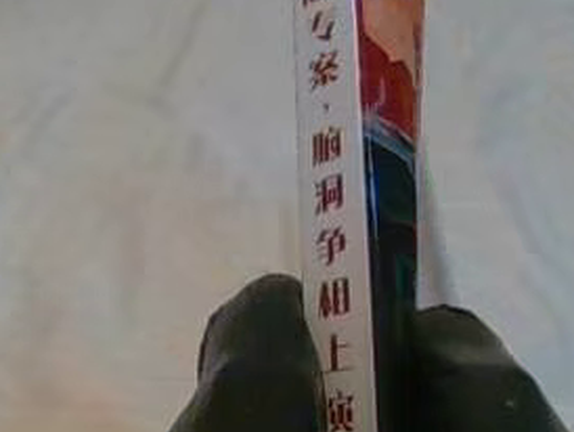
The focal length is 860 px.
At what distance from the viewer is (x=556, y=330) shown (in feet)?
1.13

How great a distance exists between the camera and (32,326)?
0.34 m

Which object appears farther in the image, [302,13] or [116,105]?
[116,105]

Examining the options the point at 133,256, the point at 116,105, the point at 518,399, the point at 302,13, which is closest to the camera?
the point at 518,399

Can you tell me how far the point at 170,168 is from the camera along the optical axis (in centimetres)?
46.2

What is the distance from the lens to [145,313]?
0.35 meters

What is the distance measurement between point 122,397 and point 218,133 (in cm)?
22.4

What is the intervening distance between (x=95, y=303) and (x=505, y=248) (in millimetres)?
188

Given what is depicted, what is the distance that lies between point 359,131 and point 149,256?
0.31 m

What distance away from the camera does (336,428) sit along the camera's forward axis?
7.9 centimetres

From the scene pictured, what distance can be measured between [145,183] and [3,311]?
0.392 feet

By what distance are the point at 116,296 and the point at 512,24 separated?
41.9cm

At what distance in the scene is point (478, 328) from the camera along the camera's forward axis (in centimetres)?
8.2

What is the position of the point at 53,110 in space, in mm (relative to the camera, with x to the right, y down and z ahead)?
(-143, -64, 526)

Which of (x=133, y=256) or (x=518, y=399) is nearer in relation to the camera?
(x=518, y=399)

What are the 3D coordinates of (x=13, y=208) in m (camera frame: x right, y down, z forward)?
(-0.136, -0.003, 0.426)

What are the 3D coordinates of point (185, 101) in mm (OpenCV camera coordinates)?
(-63, -70, 537)

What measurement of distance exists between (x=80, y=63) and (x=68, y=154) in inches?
5.26

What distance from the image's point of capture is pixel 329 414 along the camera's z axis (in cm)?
8.0

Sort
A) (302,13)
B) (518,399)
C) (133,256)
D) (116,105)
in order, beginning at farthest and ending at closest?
(116,105), (133,256), (302,13), (518,399)

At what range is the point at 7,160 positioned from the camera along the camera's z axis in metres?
0.47

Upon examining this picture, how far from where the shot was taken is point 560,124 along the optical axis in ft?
1.68
